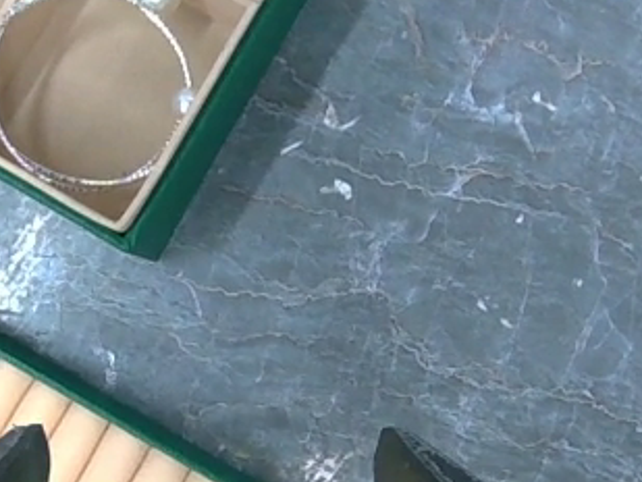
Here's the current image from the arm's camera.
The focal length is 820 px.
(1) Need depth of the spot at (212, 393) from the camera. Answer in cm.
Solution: 28.7
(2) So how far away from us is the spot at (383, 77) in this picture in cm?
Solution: 29.9
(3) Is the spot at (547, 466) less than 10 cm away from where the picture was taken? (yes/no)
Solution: no
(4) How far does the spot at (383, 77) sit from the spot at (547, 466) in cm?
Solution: 15.0
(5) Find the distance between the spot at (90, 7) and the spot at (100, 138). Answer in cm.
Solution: 4.5
